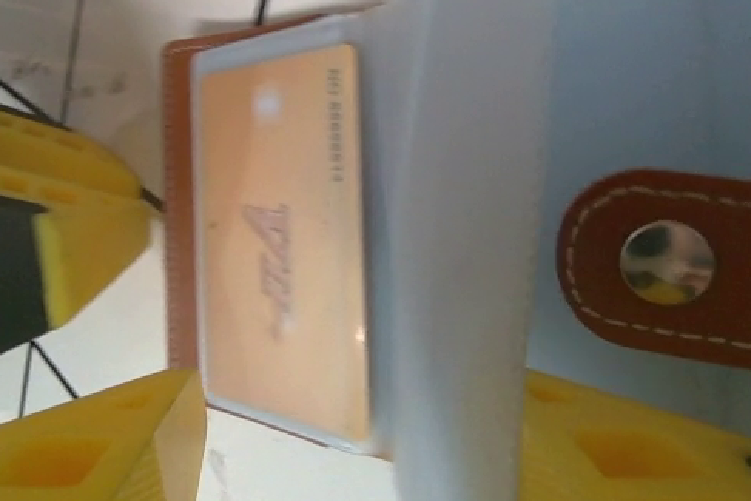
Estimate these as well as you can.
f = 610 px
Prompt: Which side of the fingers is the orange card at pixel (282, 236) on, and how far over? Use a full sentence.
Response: I need to move sideways to line up with the orange card at pixel (282, 236), and the move is 1.2 centimetres to the left.

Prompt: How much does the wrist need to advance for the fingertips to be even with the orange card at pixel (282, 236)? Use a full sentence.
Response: Along the tool axis, the orange card at pixel (282, 236) sits beyond the tool tip by 5.3 centimetres.

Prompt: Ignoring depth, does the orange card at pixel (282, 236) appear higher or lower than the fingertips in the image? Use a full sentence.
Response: In the image, the orange card at pixel (282, 236) appears higher than the fingertips.

